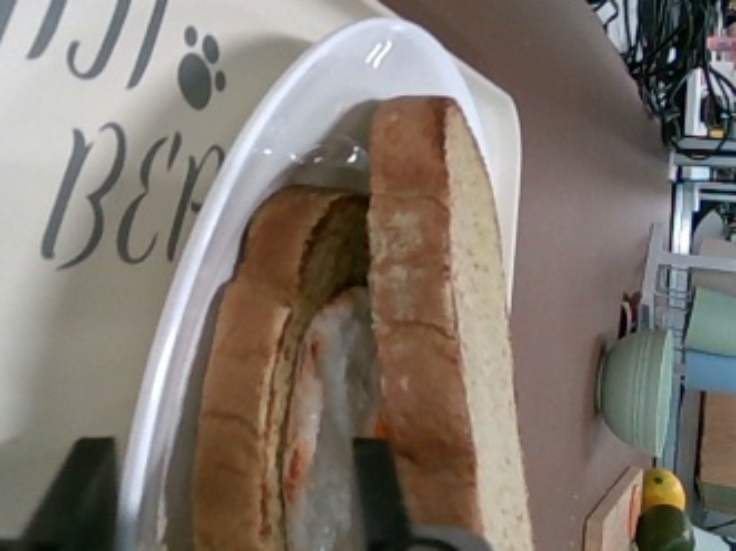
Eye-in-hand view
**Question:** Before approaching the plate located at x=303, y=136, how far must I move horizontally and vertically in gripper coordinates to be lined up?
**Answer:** right 0.014 metres, up 0.063 metres

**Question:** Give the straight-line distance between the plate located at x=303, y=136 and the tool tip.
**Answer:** 0.086 metres

